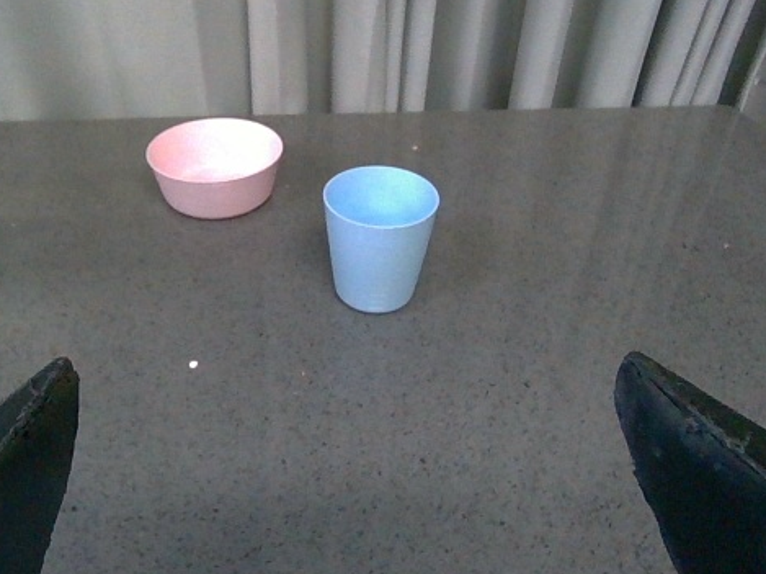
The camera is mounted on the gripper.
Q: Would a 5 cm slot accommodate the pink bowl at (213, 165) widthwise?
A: nope
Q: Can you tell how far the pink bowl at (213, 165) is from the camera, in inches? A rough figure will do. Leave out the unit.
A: 25
